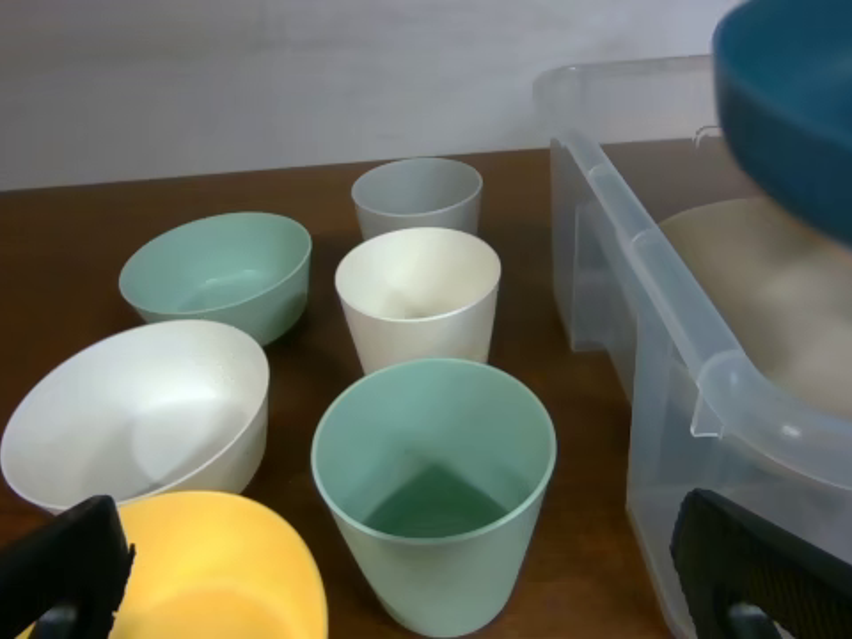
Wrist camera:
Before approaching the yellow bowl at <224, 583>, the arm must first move 7.4 cm left and 12.6 cm down.
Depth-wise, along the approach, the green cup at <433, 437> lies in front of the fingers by 11.7 cm.
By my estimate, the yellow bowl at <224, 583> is 23.3 cm from the camera.
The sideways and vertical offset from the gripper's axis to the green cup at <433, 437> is 1.1 cm right and 7.2 cm down.
